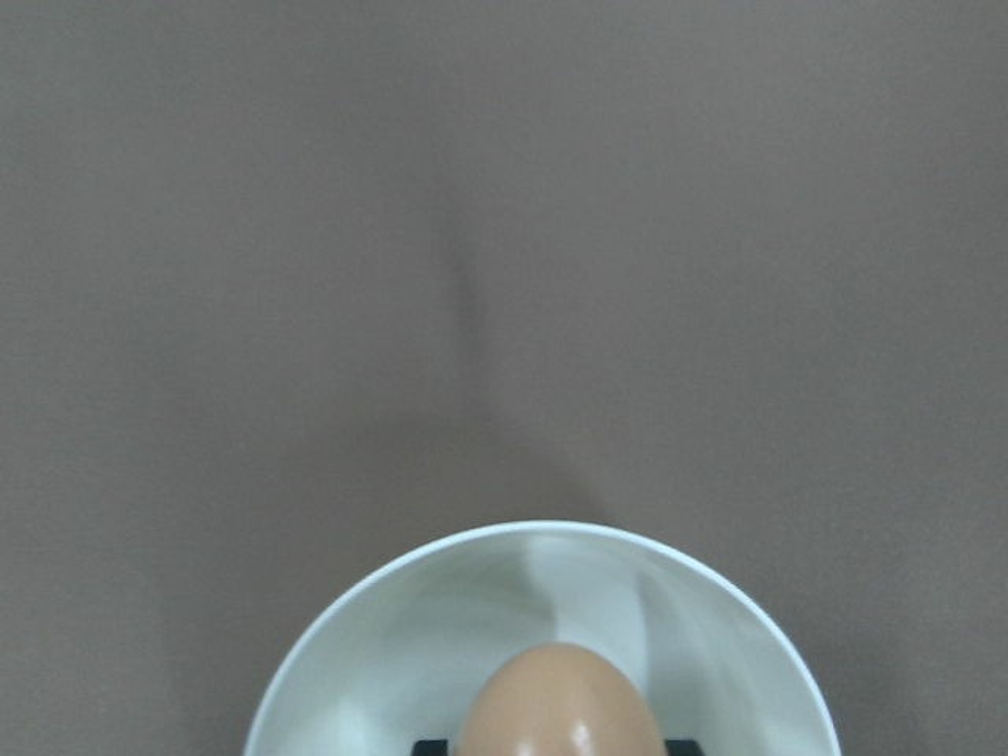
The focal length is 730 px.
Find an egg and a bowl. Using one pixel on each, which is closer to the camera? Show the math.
Egg: at (559, 706), depth ≈ 14.0 cm
Bowl: at (394, 629), depth ≈ 18.1 cm
Depths: 14.0 < 18.1
Answer: egg
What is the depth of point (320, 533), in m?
0.19
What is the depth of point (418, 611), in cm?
18.2
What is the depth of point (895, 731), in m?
0.19
